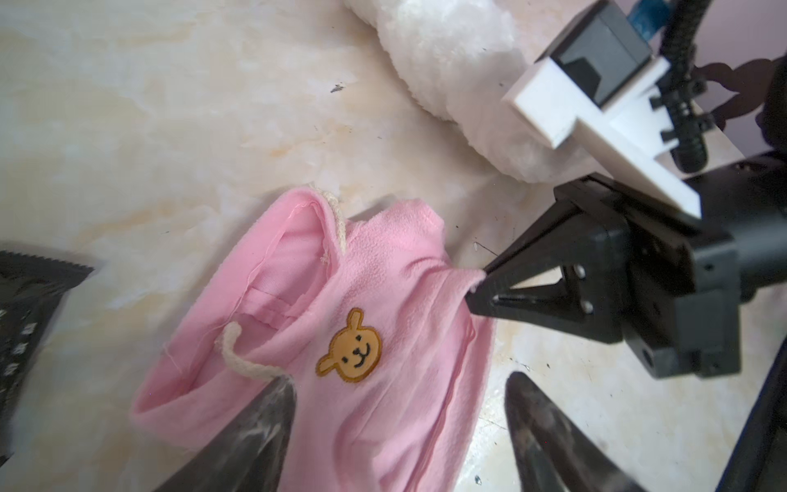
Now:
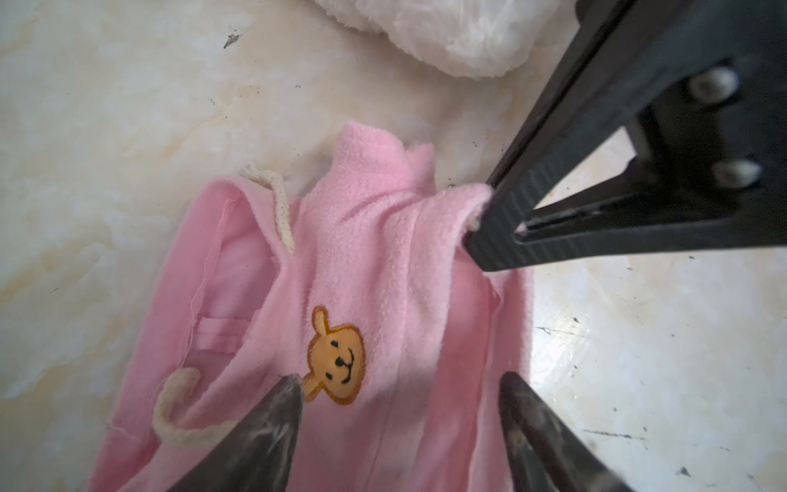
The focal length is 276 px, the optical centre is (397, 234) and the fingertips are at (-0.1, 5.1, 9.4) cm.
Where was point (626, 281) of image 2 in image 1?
[585, 348]
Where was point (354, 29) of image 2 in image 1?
[428, 112]
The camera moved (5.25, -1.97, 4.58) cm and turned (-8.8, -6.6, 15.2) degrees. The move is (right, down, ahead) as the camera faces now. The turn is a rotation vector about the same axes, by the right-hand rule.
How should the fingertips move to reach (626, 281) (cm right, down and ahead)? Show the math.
In image 1: (585, 348)
Lens distortion: small, but non-square pixels can throw off triangulation
Depth ~ 16.4 cm
Right of the camera = (x - centre x) * depth / focal length = (626 - 397) * 16.4 / 276 = 13.6 cm
Down from the camera = (y - centre y) * depth / focal length = (281 - 234) * 16.4 / 276 = 2.8 cm
From the fingertips = (right, down, depth) - fingertips = (13.6, 2.8, 16.4) - (-0.1, 5.1, 9.4) = (13.7, -2.3, 7.0) cm
Would closing now pinch that exact spot? no
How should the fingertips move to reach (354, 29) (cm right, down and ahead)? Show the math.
In image 1: (428, 112)
Lens distortion: small
With the camera's turn undone = (428, 112) rotated by (8.8, 6.6, -15.2) degrees = (422, 47)
Parallax in x = 422 - 354 = 68 px
Pixels from centre = 422 - 397 = 25 px
Depth = (focal length * move right - pixels from centre * move ahead) / parallax = (276 * 5.25 - 25 * 4.58) / 68 = (1449 - 114.5) / 68 = 1334.5 / 68 = 19.6 cm
Right of the camera ~ -3.1 cm
Down from the camera ~ -13.6 cm
From the fingertips = (right, down, depth) - fingertips = (-3.1, -13.6, 19.6) - (-0.1, 5.1, 9.4) = (-3.0, -18.7, 10.2) cm
Would closing now pinch that exact spot? no
